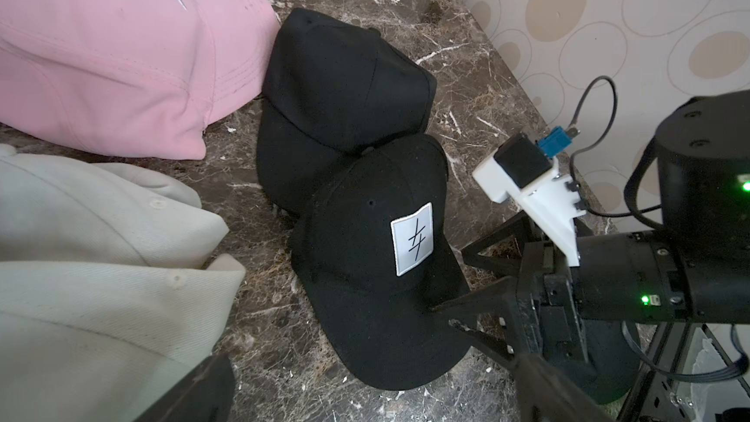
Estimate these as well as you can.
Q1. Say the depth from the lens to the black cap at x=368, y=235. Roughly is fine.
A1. 23 cm.

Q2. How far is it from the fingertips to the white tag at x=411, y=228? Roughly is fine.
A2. 16 cm.

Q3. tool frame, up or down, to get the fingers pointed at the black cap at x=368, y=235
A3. Down.

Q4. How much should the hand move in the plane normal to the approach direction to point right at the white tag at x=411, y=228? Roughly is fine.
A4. Right by 3 cm; down by 4 cm.

